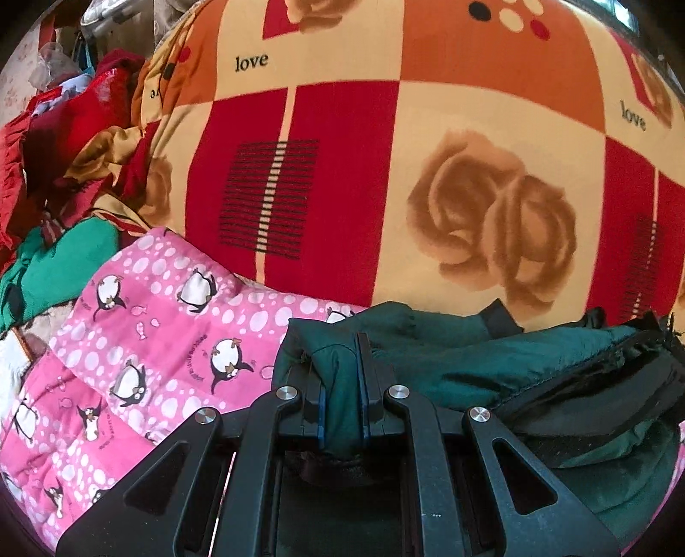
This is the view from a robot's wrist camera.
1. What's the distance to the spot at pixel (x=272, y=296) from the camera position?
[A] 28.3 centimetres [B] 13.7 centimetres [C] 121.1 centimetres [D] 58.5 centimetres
A
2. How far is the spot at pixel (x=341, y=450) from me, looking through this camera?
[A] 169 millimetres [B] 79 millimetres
B
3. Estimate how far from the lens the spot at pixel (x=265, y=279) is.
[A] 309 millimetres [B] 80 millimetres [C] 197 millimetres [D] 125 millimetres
A
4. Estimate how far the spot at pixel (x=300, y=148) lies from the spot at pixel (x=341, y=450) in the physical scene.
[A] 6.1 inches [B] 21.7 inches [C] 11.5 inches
C
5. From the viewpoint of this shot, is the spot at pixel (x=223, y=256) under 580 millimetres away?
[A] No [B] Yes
B
